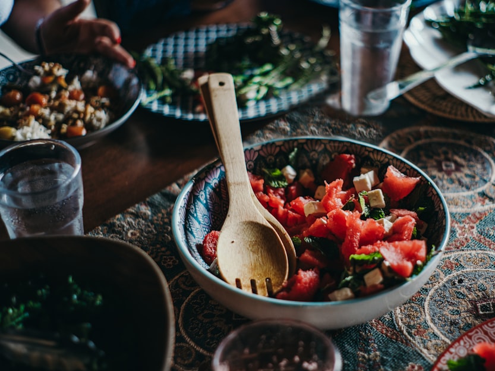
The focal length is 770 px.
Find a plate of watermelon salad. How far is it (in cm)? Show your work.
Location: (327, 225)
Opposite edges: (173, 223), (448, 232)
Size in pixels = √((448 − 173)² + (232 − 223)²) = 275 px
True size ≈ 26.0 cm
Distance = focal length × true size / size in pixels = 770 × 26.0 / 275 = 72.8 cm
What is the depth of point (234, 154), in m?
0.75
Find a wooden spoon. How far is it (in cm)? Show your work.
Location: (243, 217)
Opposite edges: (215, 73), (261, 294)
Size in pixels = √((261 − 215)² + (294 − 73)²) = 226 px
True size ≈ 21.2 cm
Distance = focal length × true size / size in pixels = 770 × 21.2 / 226 = 72.2 cm
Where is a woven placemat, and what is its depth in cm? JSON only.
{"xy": [445, 100], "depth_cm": 96.9}
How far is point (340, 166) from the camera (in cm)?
78.6
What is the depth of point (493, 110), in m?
0.90
